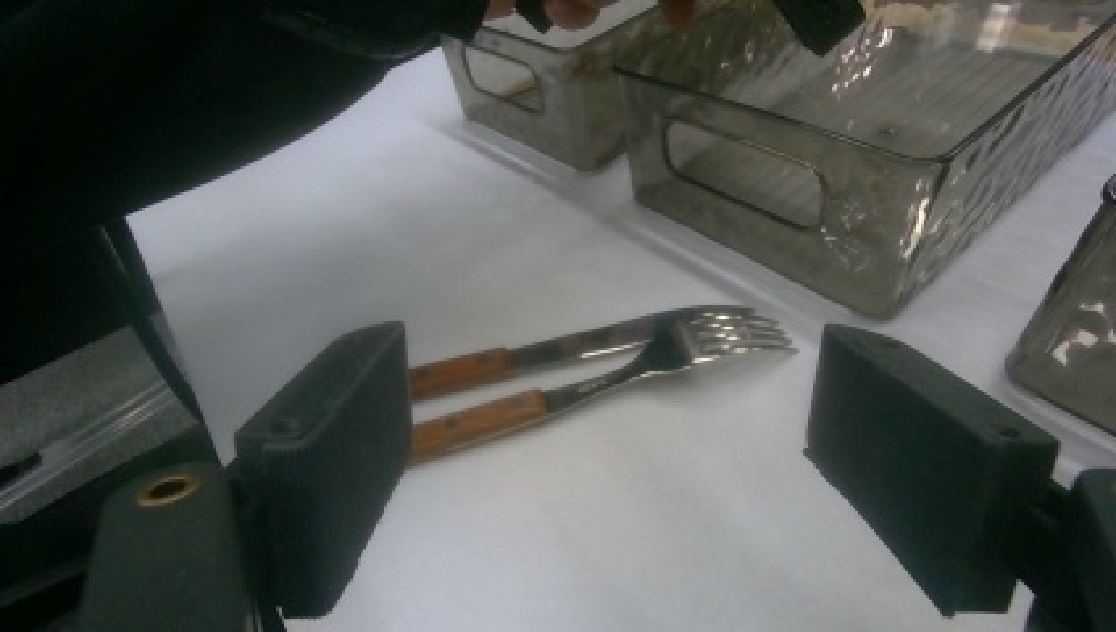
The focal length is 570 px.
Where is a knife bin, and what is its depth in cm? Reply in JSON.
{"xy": [838, 161], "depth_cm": 20.1}
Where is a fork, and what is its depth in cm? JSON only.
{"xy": [714, 335], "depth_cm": 22.9}
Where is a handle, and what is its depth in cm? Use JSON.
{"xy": [448, 433], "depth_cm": 22.3}
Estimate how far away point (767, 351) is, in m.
0.231
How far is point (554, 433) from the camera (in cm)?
22.5
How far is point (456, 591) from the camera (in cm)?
19.0
